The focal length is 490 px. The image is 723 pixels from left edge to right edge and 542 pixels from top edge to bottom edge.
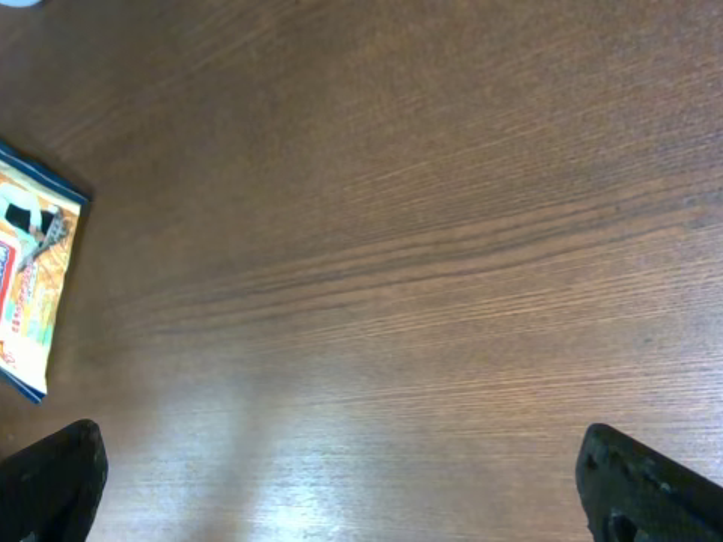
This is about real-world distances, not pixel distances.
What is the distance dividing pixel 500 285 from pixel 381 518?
19.7 centimetres

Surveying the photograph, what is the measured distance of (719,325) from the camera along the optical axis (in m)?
0.25

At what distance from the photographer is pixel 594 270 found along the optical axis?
0.26 m

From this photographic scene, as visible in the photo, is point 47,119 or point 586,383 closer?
point 586,383

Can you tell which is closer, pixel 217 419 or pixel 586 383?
pixel 586 383

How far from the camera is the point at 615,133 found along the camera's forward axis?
0.800 feet

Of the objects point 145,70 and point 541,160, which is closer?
point 541,160

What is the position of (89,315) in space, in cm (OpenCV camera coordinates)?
(-24.7, 4.0, 43.0)

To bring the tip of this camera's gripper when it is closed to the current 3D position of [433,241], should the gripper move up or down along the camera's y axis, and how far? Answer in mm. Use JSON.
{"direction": "up", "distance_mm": 52}

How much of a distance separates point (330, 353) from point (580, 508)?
17.9 centimetres

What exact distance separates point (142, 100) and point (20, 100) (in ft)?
0.47

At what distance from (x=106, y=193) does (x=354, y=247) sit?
0.22m

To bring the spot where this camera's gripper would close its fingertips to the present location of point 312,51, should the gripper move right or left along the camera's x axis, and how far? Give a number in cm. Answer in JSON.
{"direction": "left", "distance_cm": 2.5}

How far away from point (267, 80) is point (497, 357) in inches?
8.81

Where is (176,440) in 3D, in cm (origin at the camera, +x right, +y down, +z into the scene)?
(-16.3, 14.9, 42.1)

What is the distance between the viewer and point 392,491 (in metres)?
0.34

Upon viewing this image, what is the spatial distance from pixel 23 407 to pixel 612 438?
59.9 centimetres

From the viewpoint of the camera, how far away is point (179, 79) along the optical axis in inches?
13.17

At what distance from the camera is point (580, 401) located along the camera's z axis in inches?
11.03

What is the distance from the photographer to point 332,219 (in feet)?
1.03

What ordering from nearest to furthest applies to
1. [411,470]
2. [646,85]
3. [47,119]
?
[646,85]
[411,470]
[47,119]

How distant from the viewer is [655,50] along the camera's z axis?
23.0 cm

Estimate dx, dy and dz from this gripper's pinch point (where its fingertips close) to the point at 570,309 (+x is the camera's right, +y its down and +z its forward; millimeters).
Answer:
(118, -14, 176)

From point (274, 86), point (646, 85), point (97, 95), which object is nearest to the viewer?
point (646, 85)

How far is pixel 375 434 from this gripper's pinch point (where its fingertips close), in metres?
0.26

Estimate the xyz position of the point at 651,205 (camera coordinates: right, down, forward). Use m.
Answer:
(0.142, -0.032, 0.245)

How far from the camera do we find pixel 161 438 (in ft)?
1.41
